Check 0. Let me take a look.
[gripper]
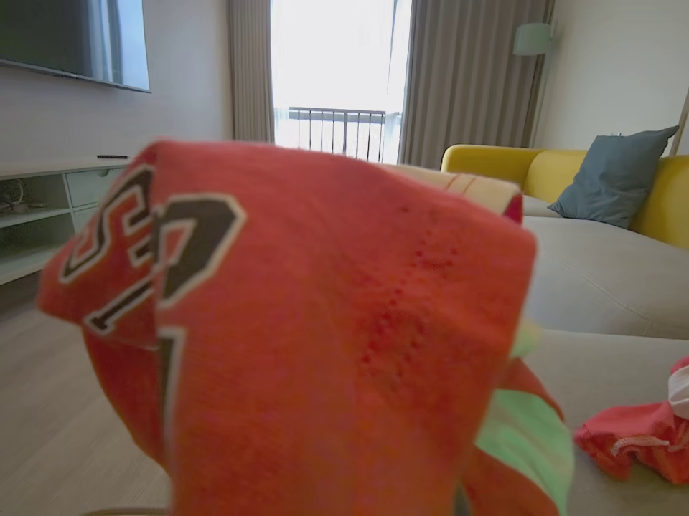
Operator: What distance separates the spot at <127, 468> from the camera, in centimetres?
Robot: 68 cm
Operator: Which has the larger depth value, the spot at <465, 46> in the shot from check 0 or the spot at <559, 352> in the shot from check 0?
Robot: The spot at <465, 46> in the shot from check 0
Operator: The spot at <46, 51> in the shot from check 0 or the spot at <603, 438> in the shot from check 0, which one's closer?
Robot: The spot at <603, 438> in the shot from check 0
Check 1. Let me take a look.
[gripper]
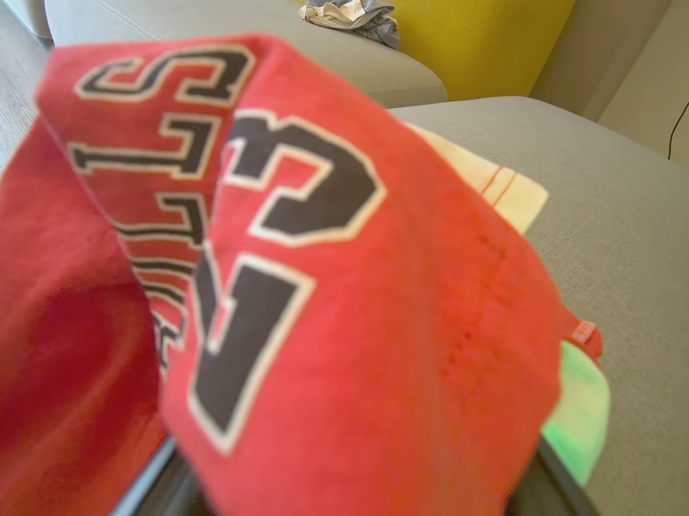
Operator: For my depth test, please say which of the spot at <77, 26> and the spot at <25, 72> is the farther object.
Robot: The spot at <25, 72>
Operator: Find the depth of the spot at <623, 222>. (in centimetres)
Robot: 34 cm
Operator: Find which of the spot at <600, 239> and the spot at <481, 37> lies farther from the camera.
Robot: The spot at <481, 37>
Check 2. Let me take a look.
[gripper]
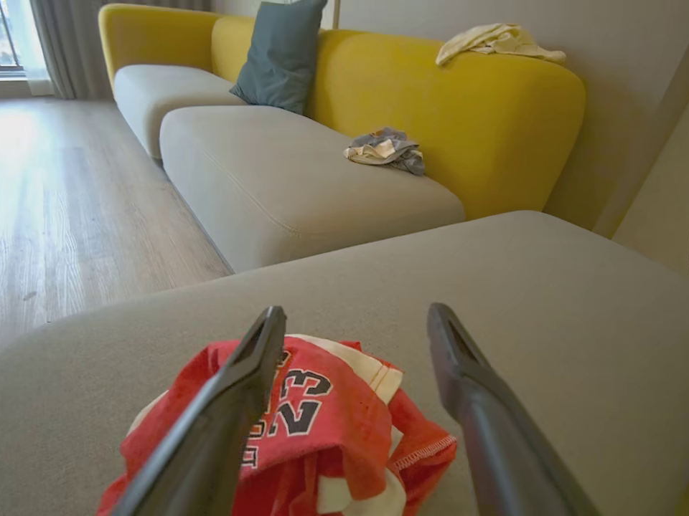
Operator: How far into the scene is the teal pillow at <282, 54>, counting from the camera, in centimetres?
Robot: 133 cm
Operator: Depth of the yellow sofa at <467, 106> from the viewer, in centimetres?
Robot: 87 cm
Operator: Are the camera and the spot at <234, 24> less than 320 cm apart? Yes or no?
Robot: Yes
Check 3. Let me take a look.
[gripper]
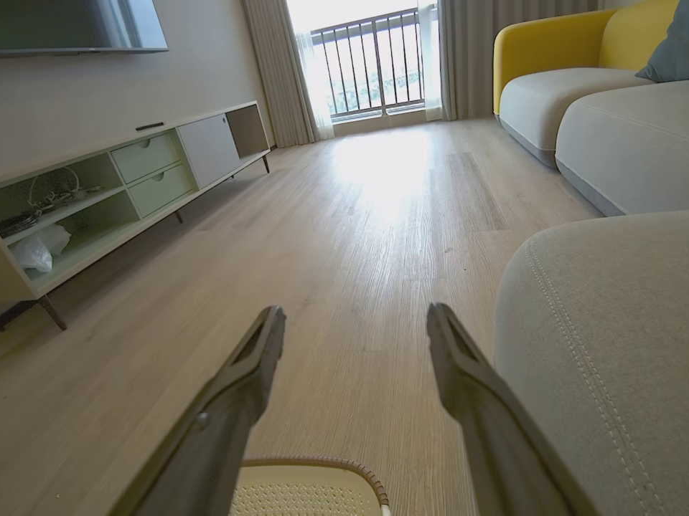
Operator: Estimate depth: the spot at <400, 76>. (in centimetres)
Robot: 322 cm
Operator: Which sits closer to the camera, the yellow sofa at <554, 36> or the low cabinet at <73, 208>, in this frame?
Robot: The low cabinet
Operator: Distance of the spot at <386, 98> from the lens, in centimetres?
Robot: 332 cm
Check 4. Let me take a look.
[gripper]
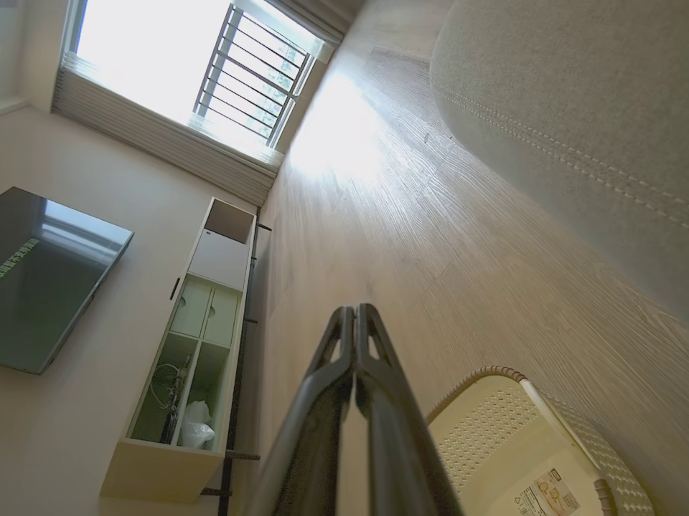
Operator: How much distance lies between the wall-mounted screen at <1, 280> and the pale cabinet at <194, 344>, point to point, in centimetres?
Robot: 91 cm
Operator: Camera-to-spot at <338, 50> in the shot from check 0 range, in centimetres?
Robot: 326 cm
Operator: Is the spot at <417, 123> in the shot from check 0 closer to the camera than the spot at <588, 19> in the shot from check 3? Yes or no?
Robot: No
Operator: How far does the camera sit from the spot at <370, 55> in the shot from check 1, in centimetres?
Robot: 66 cm
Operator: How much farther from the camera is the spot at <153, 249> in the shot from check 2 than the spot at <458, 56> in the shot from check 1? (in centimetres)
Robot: 39 cm
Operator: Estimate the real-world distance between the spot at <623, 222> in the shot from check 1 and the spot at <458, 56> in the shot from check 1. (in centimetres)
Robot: 56 cm
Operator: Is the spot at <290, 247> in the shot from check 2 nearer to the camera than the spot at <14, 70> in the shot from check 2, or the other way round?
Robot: The spot at <290, 247> in the shot from check 2
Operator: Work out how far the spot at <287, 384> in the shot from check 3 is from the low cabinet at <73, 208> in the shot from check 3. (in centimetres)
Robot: 103 cm
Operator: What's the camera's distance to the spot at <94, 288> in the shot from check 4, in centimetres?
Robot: 178 cm
